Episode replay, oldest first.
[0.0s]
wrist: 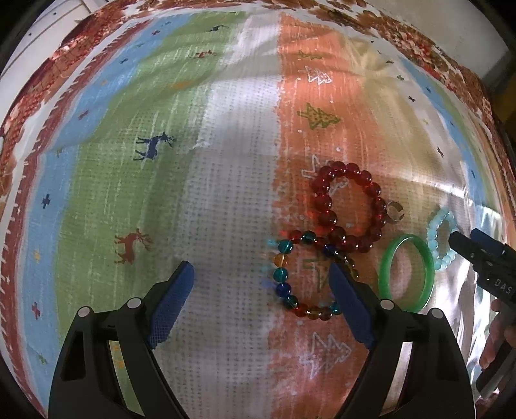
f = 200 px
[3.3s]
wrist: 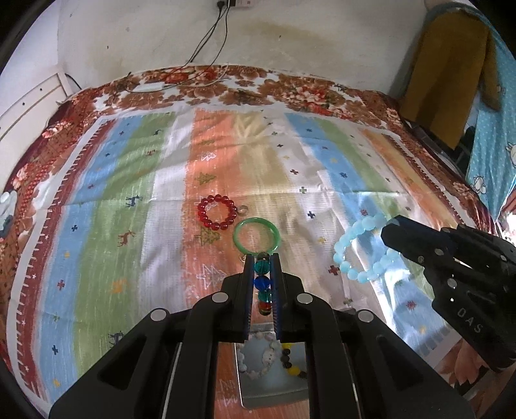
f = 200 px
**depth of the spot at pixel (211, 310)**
Approximately 2.7in

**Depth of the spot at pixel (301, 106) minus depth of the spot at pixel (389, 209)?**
Approximately 11.6in

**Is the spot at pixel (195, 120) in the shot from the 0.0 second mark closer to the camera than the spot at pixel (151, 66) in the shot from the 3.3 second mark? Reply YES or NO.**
YES

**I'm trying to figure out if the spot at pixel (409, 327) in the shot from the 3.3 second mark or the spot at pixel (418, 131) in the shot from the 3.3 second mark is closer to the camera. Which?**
The spot at pixel (409, 327) in the shot from the 3.3 second mark

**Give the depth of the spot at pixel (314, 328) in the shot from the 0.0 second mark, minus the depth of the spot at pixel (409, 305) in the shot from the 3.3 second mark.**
-5.8in

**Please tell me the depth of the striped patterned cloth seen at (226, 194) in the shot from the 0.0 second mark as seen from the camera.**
Approximately 5.2in

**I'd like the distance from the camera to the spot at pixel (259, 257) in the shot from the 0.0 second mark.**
Approximately 4.8in

